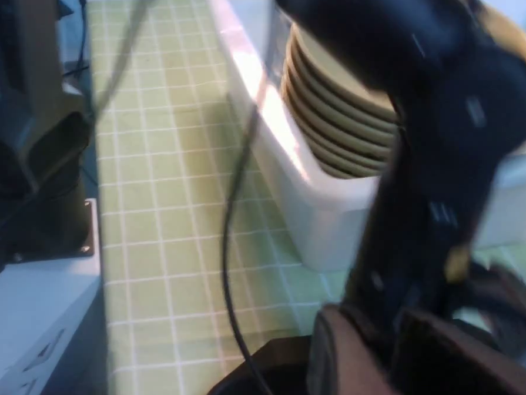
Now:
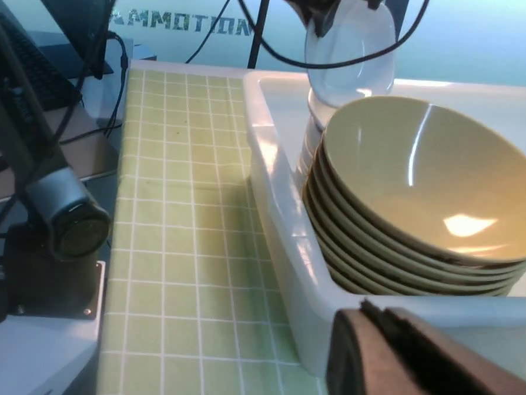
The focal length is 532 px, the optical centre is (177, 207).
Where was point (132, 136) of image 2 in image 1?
[102, 71]
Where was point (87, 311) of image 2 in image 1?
[85, 248]
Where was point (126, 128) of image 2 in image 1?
[94, 63]
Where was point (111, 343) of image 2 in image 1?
[113, 274]
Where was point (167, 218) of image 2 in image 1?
[150, 146]
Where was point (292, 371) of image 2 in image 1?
[295, 271]
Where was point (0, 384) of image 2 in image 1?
[11, 330]
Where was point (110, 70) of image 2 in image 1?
[69, 11]
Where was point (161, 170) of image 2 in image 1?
[137, 100]
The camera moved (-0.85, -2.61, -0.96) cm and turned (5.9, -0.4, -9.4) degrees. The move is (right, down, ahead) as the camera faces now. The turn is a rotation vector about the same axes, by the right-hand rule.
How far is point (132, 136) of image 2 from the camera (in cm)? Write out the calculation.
Same point in image 1: (102, 71)
Lens distortion: small
Without the rotation = (102, 71) rotated by (-5.9, 0.4, 9.4) degrees = (126, 118)
Disparity in y = 118 - 136 = -18 px
Pixels from centre = 118 - 207 = -89 px
Depth = (focal length × move down - pixels from centre × move ahead) / disparity = (532 × (-2.61) - (-89) × (-0.96)) / (-18) = (-1388.52 - 85.44) / (-18) = -1473.96 / (-18) = 81.9 cm
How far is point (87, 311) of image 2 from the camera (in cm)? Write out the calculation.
Same point in image 1: (85, 248)
Lens distortion: small
Without the rotation = (85, 248) rotated by (-5.9, 0.4, 9.4) degrees = (78, 288)
Disparity in y = 288 - 311 = -23 px
Pixels from centre = 288 - 207 = 81 px
Depth = (focal length × move down - pixels from centre × move ahead) / disparity = (532 × (-2.61) - 81 × (-0.96)) / (-23) = (-1388.52 - (-77.76)) / (-23) = -1310.76 / (-23) = 57.0 cm
